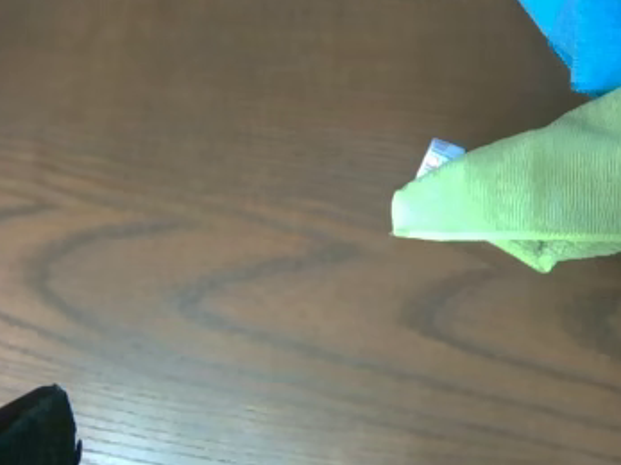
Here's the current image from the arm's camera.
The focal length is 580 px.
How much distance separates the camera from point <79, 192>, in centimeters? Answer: Approx. 37.8 cm
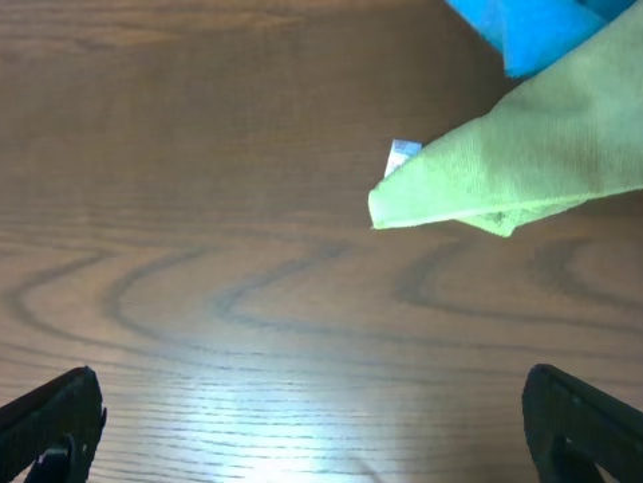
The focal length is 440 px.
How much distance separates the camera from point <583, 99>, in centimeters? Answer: Approx. 24.6 cm
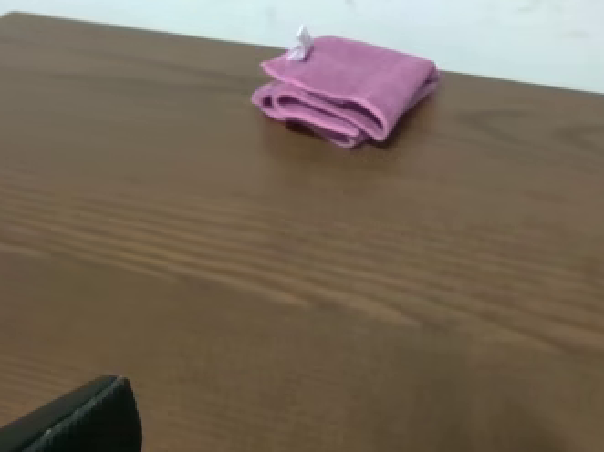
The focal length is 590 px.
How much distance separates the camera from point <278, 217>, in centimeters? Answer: Approx. 40.3 cm
